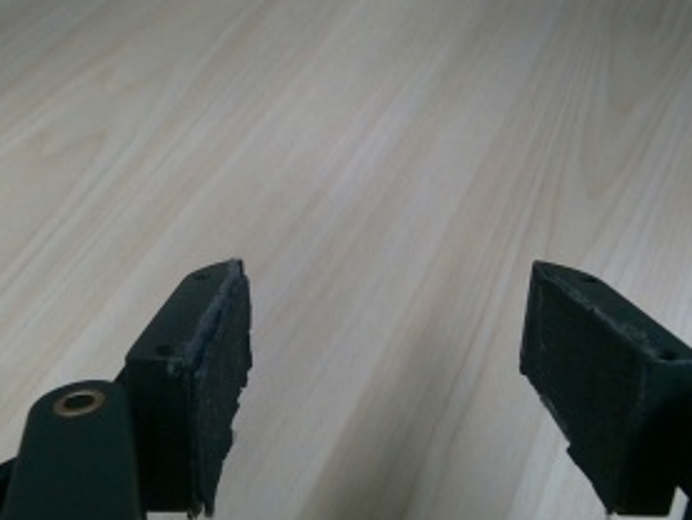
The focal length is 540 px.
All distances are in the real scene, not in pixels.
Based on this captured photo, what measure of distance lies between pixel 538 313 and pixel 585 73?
154 mm

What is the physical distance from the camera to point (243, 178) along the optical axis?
0.190m

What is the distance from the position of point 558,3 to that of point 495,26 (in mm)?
32

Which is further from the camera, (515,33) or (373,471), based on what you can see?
(515,33)

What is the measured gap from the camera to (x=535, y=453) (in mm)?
142

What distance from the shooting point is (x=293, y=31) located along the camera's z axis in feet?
0.757

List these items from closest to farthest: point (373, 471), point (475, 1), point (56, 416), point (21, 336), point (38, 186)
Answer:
point (56, 416) → point (373, 471) → point (21, 336) → point (38, 186) → point (475, 1)

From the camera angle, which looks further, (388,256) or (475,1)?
(475,1)

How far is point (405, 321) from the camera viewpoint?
0.162 meters

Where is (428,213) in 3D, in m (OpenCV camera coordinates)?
(0.027, -0.015, 0.182)

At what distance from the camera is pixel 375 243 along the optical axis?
0.578ft

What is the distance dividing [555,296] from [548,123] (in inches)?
5.07

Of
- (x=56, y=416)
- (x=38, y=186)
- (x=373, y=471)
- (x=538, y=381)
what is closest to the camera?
(x=56, y=416)

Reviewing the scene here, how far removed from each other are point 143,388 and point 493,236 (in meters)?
0.132

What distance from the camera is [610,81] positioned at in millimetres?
212

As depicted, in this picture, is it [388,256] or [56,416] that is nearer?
[56,416]

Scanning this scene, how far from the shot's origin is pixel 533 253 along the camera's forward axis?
17.3 cm

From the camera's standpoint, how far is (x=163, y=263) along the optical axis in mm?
174

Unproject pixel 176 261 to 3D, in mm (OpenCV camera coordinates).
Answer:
(-55, 0, 174)

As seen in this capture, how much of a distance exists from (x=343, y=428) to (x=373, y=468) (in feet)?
0.043

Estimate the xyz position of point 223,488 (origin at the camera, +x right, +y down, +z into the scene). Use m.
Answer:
(-0.032, 0.059, 0.139)

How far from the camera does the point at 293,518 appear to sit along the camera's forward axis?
0.135m

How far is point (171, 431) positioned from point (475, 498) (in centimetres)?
9.5
